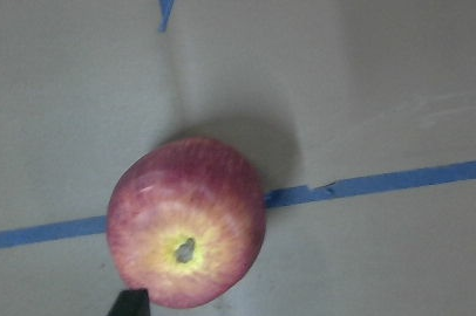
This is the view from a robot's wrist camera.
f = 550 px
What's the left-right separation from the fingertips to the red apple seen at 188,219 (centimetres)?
5cm left
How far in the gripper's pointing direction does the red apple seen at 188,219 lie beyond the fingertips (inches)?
About 3in
